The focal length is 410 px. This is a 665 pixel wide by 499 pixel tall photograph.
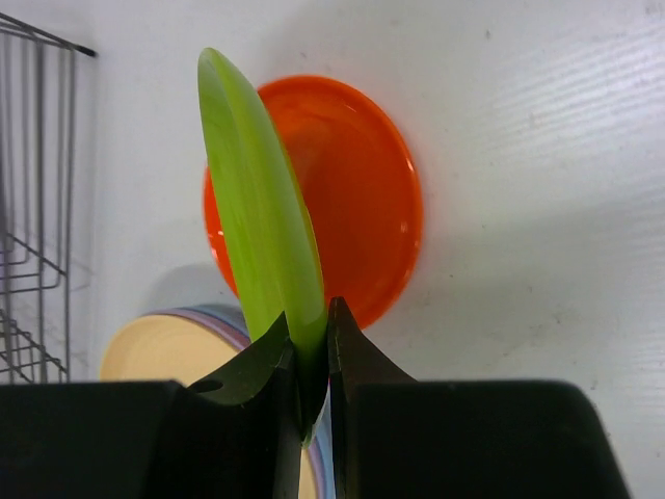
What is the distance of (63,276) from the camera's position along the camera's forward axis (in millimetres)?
414

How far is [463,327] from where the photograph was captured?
21.2 centimetres

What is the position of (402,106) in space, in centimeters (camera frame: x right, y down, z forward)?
(3.5, -7.4, 20.8)

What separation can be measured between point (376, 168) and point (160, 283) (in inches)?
8.60

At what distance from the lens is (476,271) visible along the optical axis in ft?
0.669

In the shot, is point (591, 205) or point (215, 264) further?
point (215, 264)

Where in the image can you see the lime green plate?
(260, 224)

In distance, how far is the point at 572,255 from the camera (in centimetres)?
18.1

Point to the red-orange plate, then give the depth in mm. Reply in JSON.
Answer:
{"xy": [358, 198], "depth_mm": 222}

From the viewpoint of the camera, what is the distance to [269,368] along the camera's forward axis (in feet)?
0.271

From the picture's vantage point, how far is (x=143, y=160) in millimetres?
321

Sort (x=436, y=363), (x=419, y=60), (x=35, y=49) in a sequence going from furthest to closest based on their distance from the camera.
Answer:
1. (x=35, y=49)
2. (x=436, y=363)
3. (x=419, y=60)

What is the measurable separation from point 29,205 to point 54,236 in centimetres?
4.8

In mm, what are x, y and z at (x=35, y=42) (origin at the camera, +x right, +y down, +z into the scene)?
(-259, -183, 352)

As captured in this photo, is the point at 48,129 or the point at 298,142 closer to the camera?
the point at 298,142

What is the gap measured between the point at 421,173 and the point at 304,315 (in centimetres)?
12.6

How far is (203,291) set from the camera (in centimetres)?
31.3

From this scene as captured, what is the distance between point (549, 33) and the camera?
0.171m

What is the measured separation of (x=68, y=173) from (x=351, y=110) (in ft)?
0.989
